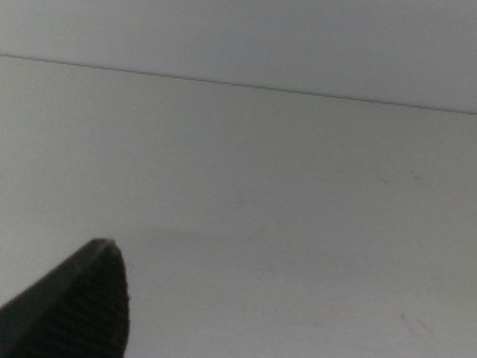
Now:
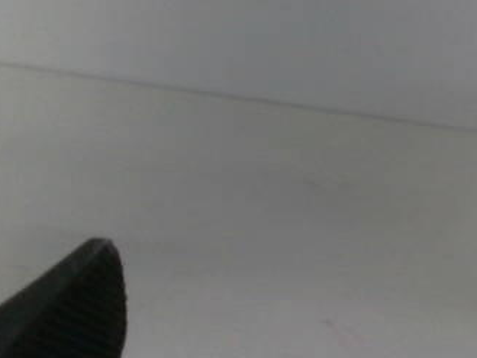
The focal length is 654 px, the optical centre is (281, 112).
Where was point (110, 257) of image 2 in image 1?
on the gripper
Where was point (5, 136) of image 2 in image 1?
[102, 135]
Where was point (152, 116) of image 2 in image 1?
[234, 109]
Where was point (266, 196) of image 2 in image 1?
[346, 189]
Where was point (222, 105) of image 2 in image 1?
[299, 93]
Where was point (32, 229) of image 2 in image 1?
[136, 228]
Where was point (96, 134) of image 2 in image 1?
[183, 129]
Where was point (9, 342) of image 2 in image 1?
on the gripper
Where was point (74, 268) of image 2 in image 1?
on the gripper
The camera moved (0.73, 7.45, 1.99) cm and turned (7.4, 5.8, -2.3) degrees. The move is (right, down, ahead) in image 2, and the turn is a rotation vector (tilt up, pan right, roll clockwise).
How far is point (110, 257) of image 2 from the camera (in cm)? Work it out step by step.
In image 1: it moves with the camera, so can't triangulate
Depth by eye ≈ 11.1 cm
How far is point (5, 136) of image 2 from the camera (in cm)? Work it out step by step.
In image 1: (102, 135)
Lens distortion: small
Without the rotation = (102, 135) rotated by (-7.4, -5.8, 2.3) degrees = (23, 214)
Disparity in y = 214 − 136 = 78 px
Pixels from centre = 214 − 112 = 102 px
Depth = (focal length × move down − pixels from centre × move ahead) / disparity = (654 × 7.45 − 102 × 1.99) / 78 = (4872.3 − 202.98) / 78 = 4669.32 / 78 = 59.9 cm
